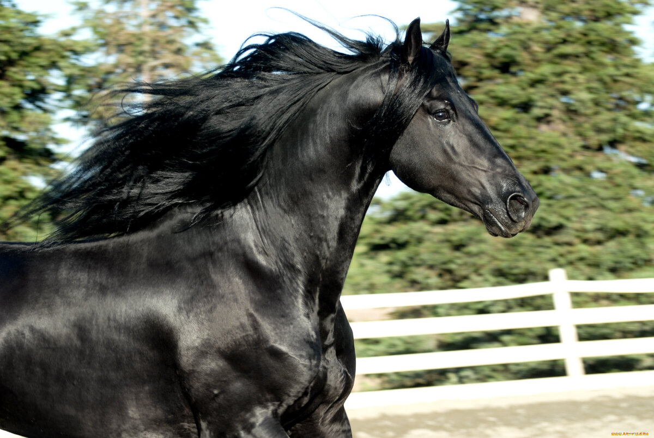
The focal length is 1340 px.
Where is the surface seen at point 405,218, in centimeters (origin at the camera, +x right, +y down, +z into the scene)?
(76, -1, 1302)

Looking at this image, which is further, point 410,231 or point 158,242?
point 410,231

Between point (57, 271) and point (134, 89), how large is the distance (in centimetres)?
96

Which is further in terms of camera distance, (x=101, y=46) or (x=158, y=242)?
(x=101, y=46)

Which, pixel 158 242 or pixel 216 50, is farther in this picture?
pixel 216 50

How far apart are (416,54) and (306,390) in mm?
1239

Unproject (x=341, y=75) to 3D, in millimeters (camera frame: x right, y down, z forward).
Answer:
(55, -547, 5125)

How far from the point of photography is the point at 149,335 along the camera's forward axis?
15.3 ft

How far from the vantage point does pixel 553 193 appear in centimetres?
1266

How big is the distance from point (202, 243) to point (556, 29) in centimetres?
888

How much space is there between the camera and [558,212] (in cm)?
1253

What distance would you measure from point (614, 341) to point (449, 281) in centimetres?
171

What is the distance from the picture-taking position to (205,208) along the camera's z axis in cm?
496

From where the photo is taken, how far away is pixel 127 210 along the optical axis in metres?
5.09

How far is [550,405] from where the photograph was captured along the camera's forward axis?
1059 centimetres

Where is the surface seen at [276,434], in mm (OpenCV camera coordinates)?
(-168, 720, 4480)

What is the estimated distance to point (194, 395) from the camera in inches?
180

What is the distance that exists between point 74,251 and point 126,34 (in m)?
8.10

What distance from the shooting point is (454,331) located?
37.8ft

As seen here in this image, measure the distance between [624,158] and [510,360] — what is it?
8.72 feet

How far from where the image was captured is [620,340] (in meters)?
12.0
